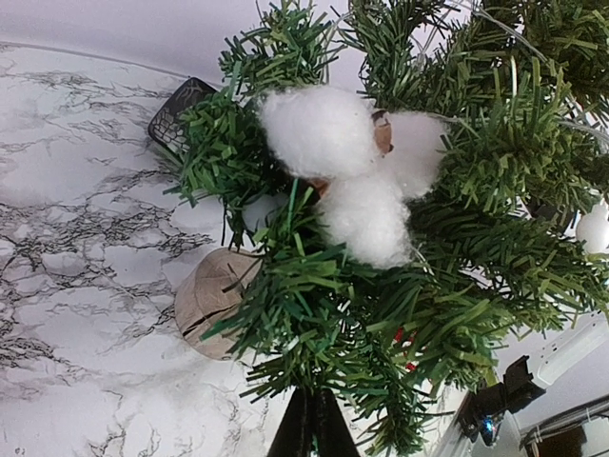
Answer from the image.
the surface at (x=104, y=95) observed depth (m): 0.33
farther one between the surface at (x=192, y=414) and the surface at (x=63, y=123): surface at (x=63, y=123)
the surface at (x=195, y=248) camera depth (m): 0.32
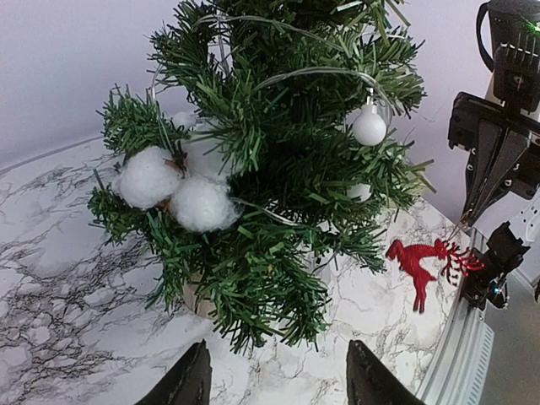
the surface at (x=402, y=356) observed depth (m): 0.34
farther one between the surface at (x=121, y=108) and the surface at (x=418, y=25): surface at (x=418, y=25)
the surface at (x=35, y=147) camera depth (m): 0.42
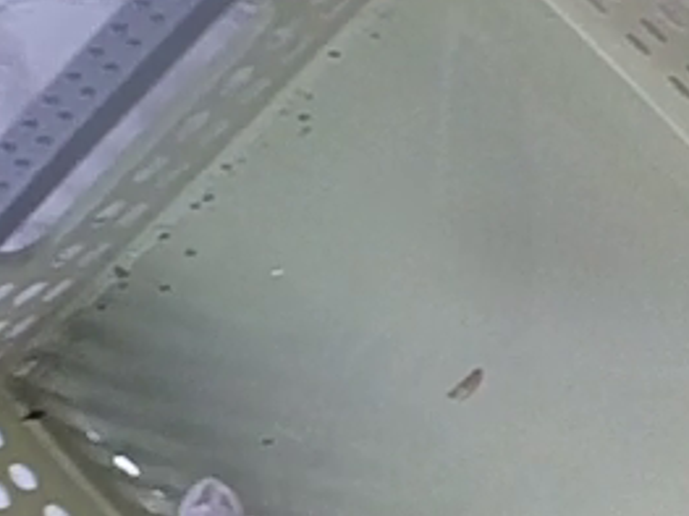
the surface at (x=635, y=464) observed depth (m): 0.24
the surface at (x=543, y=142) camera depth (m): 0.23
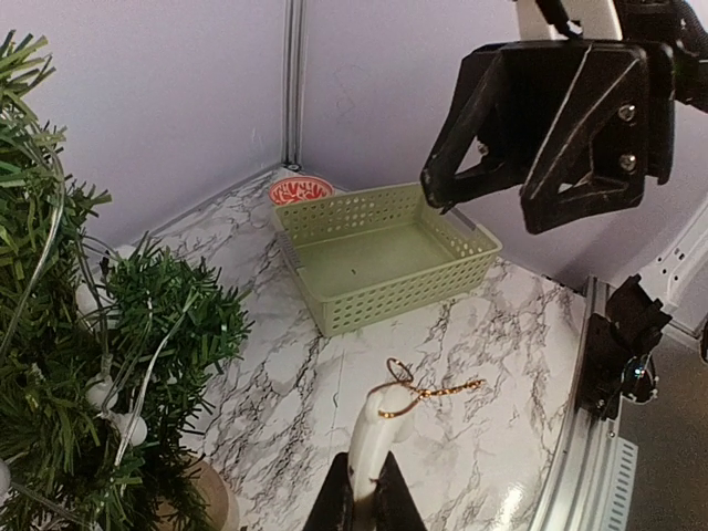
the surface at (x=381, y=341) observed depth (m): 0.48
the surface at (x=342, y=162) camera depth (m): 0.83
